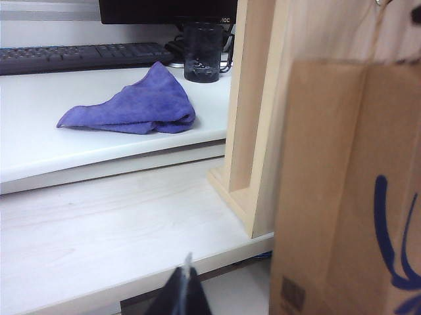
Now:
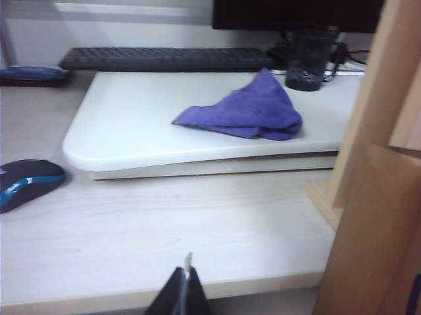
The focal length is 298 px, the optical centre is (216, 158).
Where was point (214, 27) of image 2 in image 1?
[103, 22]
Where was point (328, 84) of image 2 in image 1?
[226, 74]
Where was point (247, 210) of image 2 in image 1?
[149, 207]
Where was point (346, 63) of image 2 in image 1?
hidden
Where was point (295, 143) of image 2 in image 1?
[191, 134]
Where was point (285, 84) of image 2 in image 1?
[184, 77]
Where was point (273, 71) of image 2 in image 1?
[172, 65]
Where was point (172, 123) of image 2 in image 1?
[57, 126]
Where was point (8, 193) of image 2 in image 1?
out of view
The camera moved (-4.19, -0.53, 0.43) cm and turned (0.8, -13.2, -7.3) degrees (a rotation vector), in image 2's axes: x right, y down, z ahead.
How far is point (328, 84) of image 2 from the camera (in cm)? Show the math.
Match in image 1: (226, 74)
Lens distortion: small
Corrected for the turn = (226, 74) rotated by (-0.8, 13.2, 7.3) degrees = (307, 82)
Shift in x = 307 - 328 = -21 px
Pixels from centre = 307 - 216 = 91 px
Depth = (focal length * move right - pixels from centre * move ahead) / shift = (298 * (-4.19) - 91 * 0.43) / (-21) = (-1248.62 - 39.13) / (-21) = -1287.75 / (-21) = 61.3 cm
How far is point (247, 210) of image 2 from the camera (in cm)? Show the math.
Match in image 1: (149, 207)
Lens distortion: small
Corrected for the turn = (149, 207) rotated by (-0.8, 13.2, 7.3) degrees = (213, 206)
Shift in x = 213 - 247 = -34 px
Pixels from centre = 213 - 216 = -3 px
Depth = (focal length * move right - pixels from centre * move ahead) / shift = (298 * (-4.19) - (-3) * 0.43) / (-34) = (-1248.62 - (-1.29)) / (-34) = -1247.33 / (-34) = 36.7 cm
